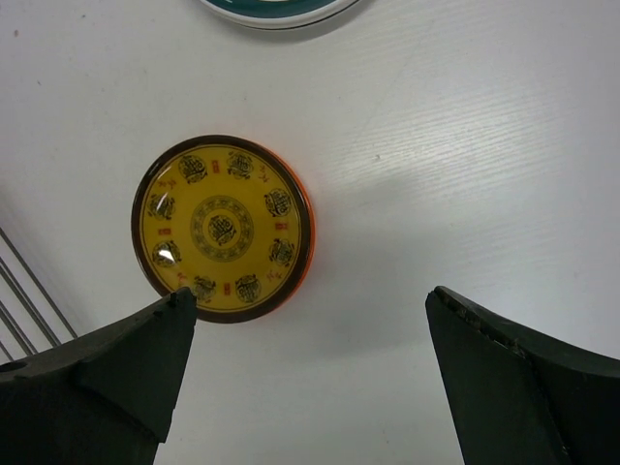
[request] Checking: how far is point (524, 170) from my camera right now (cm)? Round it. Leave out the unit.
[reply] 27
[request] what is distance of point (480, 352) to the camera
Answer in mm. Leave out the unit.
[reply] 100
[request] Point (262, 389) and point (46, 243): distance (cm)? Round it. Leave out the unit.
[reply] 24
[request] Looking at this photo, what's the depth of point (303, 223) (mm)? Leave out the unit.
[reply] 288
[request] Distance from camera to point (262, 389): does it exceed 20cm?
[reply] yes
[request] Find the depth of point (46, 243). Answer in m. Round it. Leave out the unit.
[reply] 0.35
